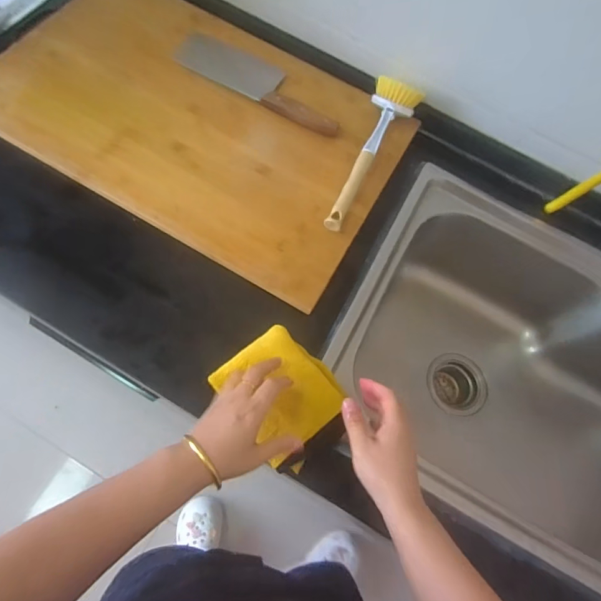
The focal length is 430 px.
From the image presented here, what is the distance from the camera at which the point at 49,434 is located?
1228mm

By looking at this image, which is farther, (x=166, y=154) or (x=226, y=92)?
(x=226, y=92)

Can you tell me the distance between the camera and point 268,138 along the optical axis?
2.109 feet

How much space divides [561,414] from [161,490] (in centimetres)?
73.0

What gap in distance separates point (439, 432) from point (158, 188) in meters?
0.649

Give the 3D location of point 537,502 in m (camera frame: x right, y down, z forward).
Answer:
(0.380, 0.325, 0.737)

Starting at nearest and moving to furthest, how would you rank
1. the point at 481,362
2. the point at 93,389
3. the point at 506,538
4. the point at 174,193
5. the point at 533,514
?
1. the point at 506,538
2. the point at 174,193
3. the point at 533,514
4. the point at 481,362
5. the point at 93,389

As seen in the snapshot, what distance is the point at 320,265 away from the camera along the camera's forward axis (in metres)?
0.584

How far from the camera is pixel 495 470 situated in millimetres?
763

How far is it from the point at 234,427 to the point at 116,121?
0.482 m

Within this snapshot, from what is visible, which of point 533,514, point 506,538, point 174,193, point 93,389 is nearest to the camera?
point 506,538

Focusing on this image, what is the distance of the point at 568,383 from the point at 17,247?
90.6cm

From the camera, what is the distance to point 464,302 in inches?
32.73

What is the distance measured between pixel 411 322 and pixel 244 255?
388 mm

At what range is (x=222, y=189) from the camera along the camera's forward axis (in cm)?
60.0

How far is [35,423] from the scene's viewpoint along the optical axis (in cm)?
121.5

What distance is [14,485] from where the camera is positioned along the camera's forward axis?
49.15 inches

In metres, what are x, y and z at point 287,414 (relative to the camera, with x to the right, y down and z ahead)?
(-0.017, 0.129, 0.492)

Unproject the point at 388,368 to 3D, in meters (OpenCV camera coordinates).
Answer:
(0.160, 0.125, 0.823)

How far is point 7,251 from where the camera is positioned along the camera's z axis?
0.531m

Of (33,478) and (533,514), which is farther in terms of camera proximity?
(33,478)

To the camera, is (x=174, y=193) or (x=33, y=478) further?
(x=33, y=478)

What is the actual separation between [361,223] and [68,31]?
1.822ft
